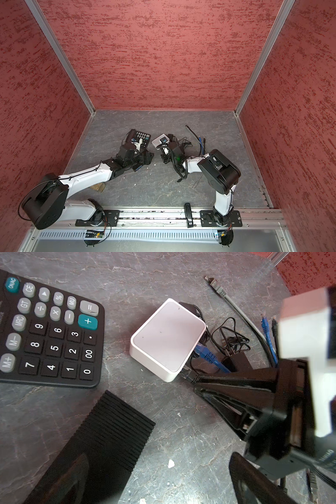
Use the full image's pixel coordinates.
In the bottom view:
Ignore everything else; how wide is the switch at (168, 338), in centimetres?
7.0
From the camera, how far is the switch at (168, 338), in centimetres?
18.5
